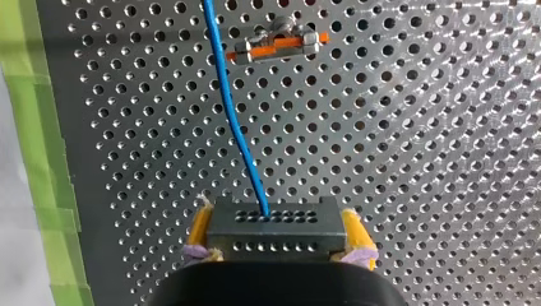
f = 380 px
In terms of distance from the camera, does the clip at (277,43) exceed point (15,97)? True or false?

false

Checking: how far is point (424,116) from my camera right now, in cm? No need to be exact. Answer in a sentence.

It's 32 cm away.

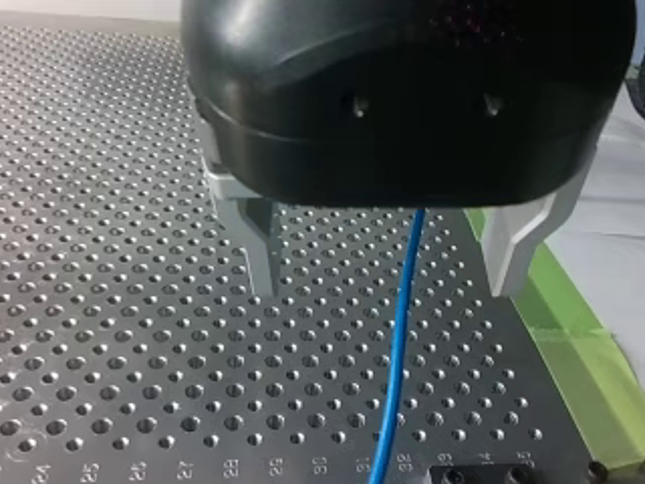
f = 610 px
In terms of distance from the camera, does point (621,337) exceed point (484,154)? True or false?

true

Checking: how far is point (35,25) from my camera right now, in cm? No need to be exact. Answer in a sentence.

It's 74 cm away.

